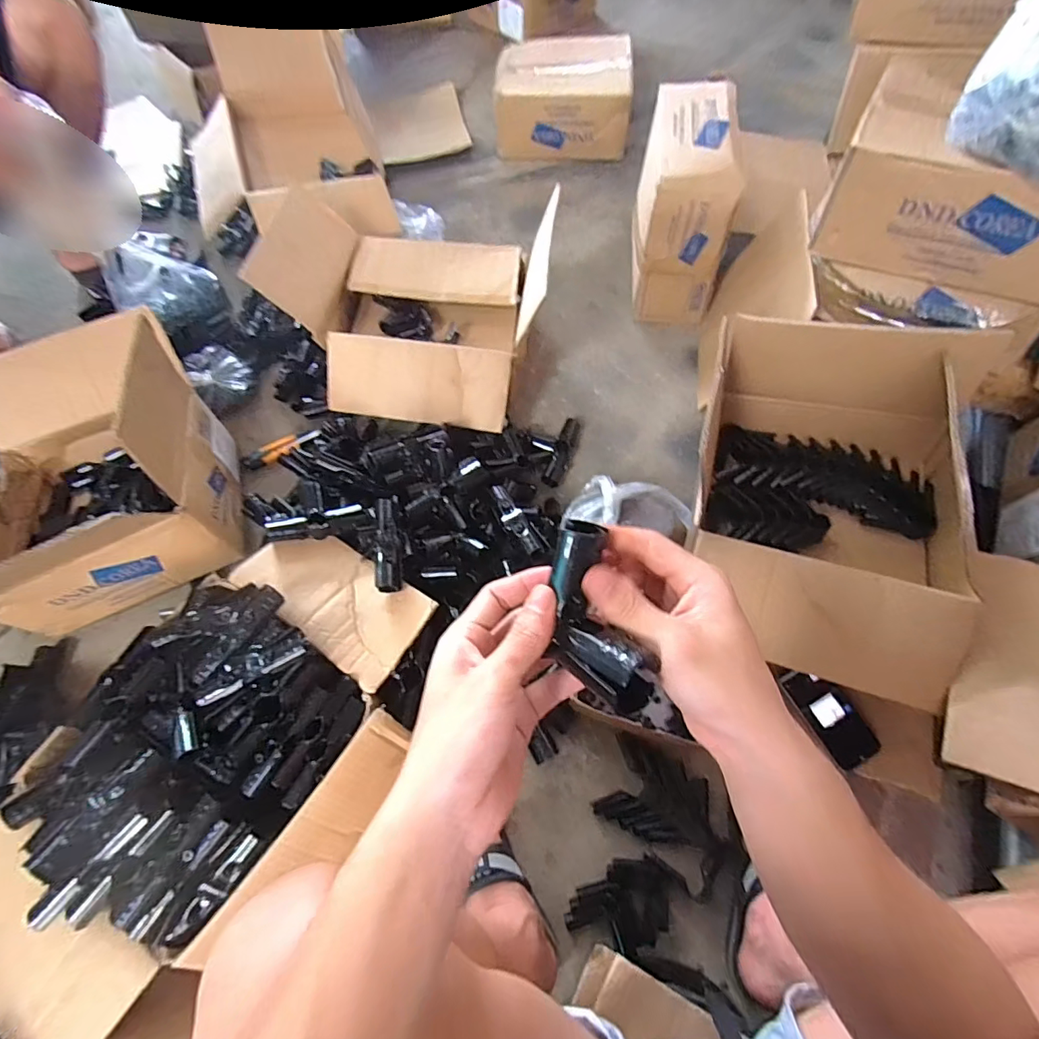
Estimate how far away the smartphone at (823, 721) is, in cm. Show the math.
Edge pixels: (788, 671), (860, 766)
Physical size across the line of sight ≈ 16.6 cm
Size in pixels = √((860 - 788)² + (766 - 671)²) = 119 px
Focal length ≈ 500 px
Depth = focal length · physical size / size in pixels = 500 · 16.6 / 119 = 69.7 cm
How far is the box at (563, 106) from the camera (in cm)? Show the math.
Edge pixels: (492, 96), (633, 96)
Physical size across the line of sight ≈ 36.5 cm
Size in pixels = 633 - 492 = 141 px
Depth = focal length · physical size / size in pixels = 500 · 36.5 / 141 = 129.4 cm
